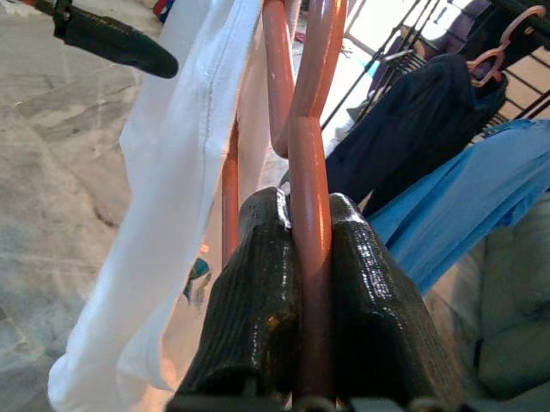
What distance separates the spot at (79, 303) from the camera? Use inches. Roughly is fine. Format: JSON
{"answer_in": 32}
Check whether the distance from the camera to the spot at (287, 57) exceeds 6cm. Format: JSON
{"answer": true}
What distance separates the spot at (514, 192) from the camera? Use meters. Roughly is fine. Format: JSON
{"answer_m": 0.61}
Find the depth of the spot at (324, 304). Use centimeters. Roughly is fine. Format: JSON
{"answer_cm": 6}
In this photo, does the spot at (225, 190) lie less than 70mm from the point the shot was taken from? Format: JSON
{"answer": false}
